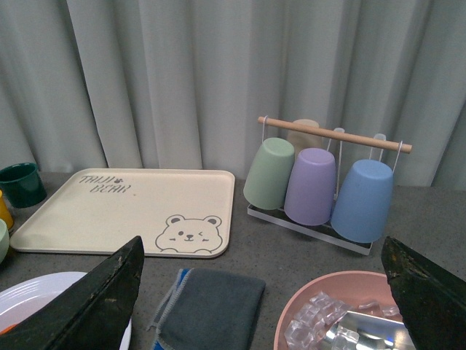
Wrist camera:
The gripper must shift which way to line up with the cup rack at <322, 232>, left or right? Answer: For the cup rack at <322, 232>, it's right.
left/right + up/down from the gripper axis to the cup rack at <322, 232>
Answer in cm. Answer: It's 14.6 centimeters to the right and 26.2 centimeters down in the gripper's frame.
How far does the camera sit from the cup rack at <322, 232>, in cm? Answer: That's 50.0 centimeters.
